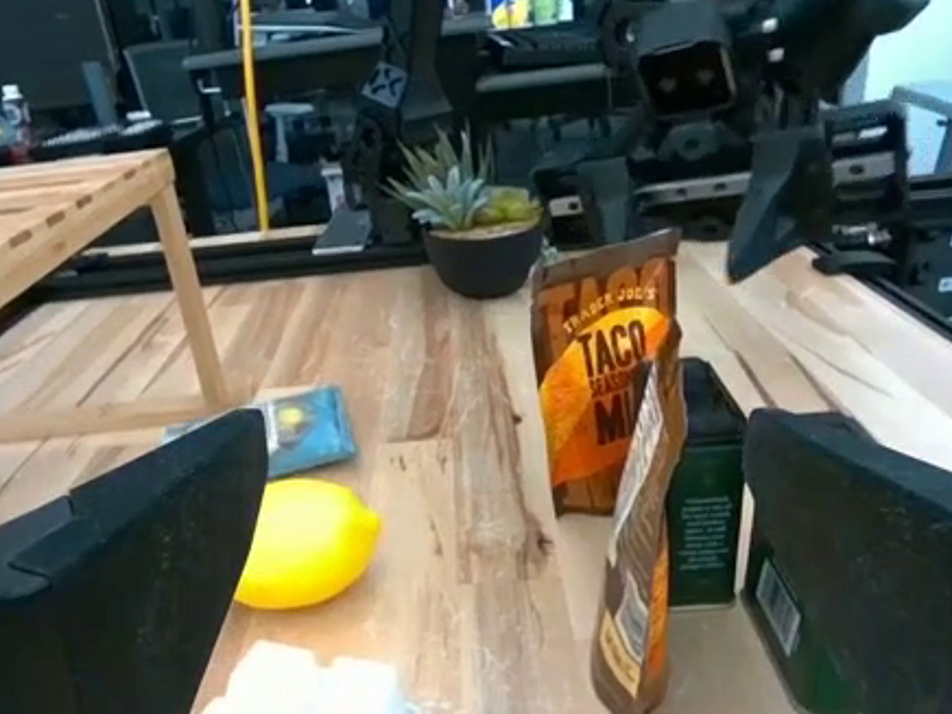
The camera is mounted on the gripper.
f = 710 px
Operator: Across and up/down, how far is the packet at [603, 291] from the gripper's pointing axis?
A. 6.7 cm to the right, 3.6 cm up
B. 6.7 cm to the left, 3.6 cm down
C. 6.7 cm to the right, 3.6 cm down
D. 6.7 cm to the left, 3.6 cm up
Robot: C
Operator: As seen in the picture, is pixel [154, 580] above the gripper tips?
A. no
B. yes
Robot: A
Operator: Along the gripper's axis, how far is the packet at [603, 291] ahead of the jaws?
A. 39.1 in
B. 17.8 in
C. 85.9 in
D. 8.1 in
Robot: D
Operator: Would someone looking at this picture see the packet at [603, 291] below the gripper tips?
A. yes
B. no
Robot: B
